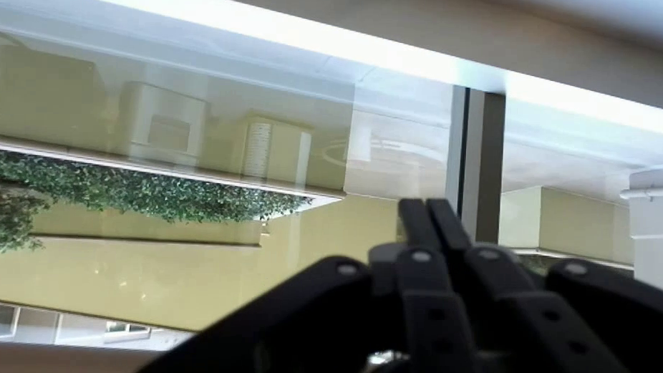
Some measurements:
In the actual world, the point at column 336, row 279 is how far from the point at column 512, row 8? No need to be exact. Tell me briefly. Looks like 32 in.
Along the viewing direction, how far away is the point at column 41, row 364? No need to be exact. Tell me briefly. 25 in, roughly.
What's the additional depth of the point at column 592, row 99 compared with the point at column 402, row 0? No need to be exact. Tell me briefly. That's about 6 in.
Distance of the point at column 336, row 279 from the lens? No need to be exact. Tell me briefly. Its depth is about 5 in.
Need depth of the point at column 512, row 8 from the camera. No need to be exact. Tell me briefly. About 32 in from the camera.
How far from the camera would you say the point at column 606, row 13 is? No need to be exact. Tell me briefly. The camera is 32 in from the point at column 606, row 13.
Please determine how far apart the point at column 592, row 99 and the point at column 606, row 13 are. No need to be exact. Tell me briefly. Straight line: 6 in.
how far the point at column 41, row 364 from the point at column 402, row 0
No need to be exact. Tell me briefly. Approximately 26 in.
